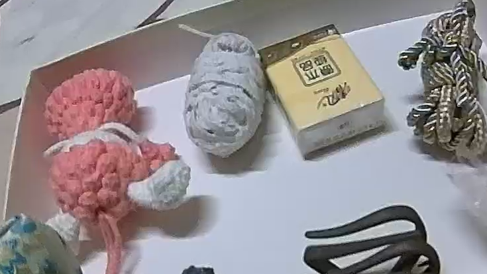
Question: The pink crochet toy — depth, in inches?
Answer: 10 in.

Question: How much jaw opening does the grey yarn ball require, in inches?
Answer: 2 in.

